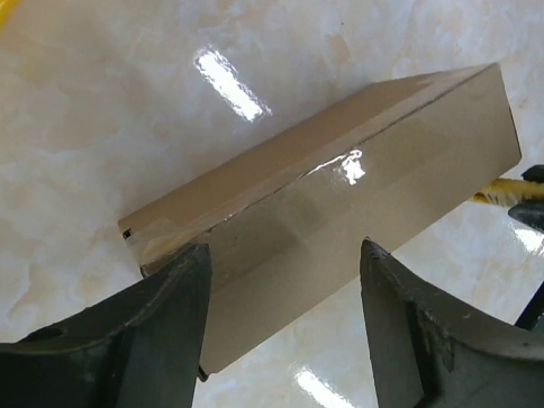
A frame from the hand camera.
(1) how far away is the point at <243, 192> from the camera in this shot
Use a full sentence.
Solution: The range from the camera to the point at <243, 192> is 0.174 meters.
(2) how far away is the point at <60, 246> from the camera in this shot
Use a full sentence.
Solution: The range from the camera to the point at <60, 246> is 0.219 meters.
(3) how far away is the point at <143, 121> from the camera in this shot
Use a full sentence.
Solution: The range from the camera to the point at <143, 121> is 0.227 meters.
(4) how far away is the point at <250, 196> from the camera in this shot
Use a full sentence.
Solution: The range from the camera to the point at <250, 196> is 0.166 meters.
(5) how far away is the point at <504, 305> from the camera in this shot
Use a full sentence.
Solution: The range from the camera to the point at <504, 305> is 0.361 meters.
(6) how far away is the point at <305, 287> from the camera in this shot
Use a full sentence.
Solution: The range from the camera to the point at <305, 287> is 0.170 meters.
